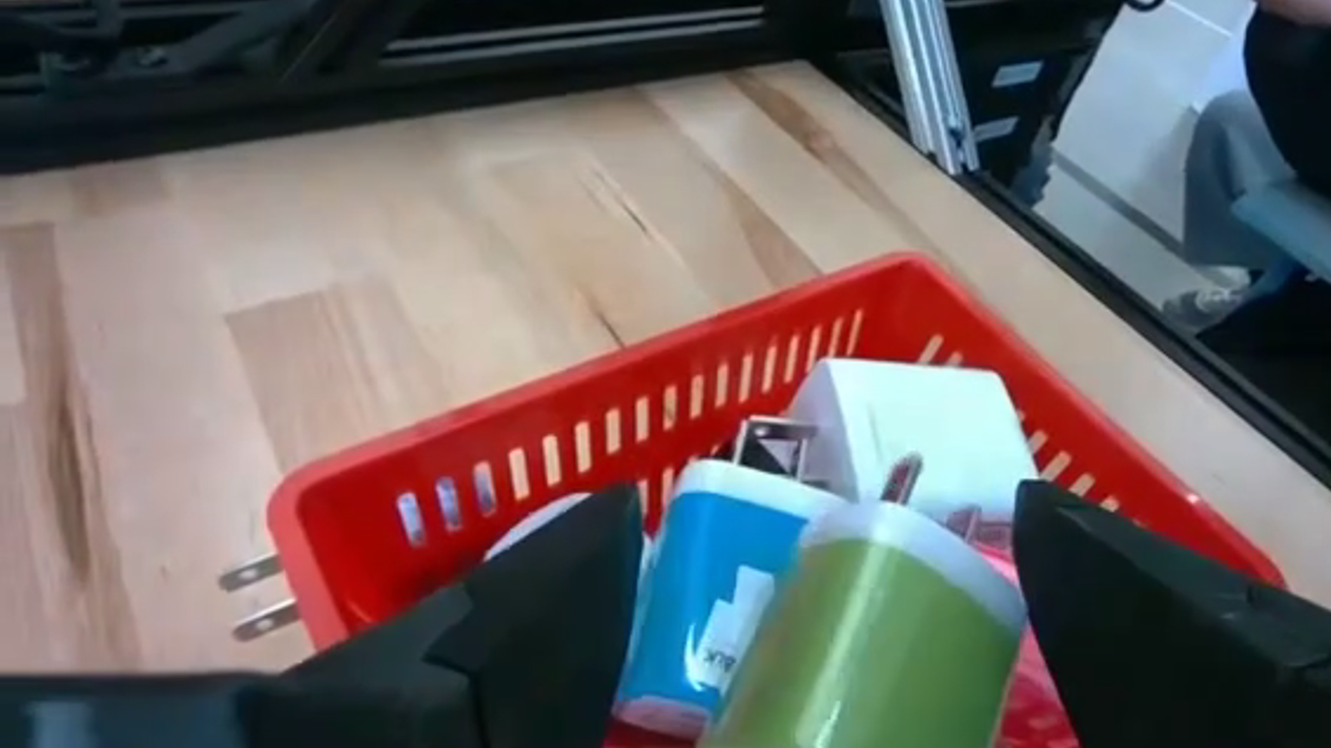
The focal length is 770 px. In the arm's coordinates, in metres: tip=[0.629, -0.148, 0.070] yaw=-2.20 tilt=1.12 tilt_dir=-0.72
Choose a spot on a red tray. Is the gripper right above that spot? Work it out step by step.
Red tray: at (610, 421)
Spot straight below the gripper: (832, 510)
Gap right in the image ~ -0.036 m
Gap up in the image ~ 0.041 m
Image right, in the arm's axes = (cos(yaw), sin(yaw)) = (cos(-2.20), sin(-2.20)) = (-0.589, -0.808)
Image up, in the arm's axes = (-sin(yaw), cos(yaw)) = (0.808, -0.589)
Move = gap right * image right + gap up * image up = -0.036 * (-0.589, -0.808) + 0.041 * (0.808, -0.589) = (0.054, 0.005) m
Goal = tip + move = (0.629, -0.148) + (0.054, 0.005) = (0.683, -0.143) m
Distance to move = sqrt(0.054**2 + 0.005**2) = 0.054 m
Lined up (within 0.02 m)? 0.054 >= 0.02, so no
